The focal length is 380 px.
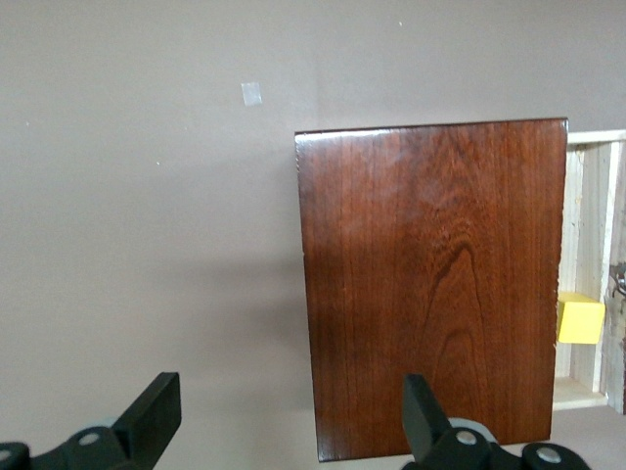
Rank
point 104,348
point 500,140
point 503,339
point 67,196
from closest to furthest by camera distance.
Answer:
point 500,140, point 503,339, point 67,196, point 104,348

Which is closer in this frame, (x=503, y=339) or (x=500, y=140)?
(x=500, y=140)

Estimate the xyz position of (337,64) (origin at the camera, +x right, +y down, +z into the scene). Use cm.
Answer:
(3.0, -24.2, 52.3)

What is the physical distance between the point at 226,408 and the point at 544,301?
1.600 ft

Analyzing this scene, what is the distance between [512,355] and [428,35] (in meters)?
0.426

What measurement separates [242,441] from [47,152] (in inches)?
20.86

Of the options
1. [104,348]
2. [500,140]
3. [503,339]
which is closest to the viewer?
[500,140]

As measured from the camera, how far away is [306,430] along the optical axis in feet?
2.034

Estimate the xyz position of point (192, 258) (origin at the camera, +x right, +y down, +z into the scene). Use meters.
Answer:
(-0.184, 0.028, 0.563)

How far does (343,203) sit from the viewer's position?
35.2 cm

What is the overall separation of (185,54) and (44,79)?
7.65 inches

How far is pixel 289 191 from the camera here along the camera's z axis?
0.551 metres

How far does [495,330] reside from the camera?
383 mm

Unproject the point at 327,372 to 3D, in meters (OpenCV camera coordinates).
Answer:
(0.011, 0.134, 0.382)

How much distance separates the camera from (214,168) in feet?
1.777

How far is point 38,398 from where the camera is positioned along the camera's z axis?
0.593m

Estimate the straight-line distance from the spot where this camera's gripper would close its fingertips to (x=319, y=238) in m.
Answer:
0.203

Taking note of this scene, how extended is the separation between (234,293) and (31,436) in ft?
1.331

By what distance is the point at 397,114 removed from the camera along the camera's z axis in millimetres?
538

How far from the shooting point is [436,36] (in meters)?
0.521

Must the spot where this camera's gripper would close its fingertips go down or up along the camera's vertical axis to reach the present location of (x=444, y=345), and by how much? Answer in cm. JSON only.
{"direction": "down", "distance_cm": 4.5}

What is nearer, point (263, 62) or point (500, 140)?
point (500, 140)

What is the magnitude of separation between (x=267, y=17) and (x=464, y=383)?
0.513m

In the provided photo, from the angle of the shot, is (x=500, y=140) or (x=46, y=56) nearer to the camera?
(x=500, y=140)

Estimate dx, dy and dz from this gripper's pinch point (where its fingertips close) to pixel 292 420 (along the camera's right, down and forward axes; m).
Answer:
(-0.027, 0.234, 0.453)

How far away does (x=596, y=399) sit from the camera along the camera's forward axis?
1.472 feet

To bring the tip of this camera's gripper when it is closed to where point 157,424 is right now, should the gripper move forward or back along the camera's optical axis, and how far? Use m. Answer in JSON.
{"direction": "back", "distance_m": 0.034}
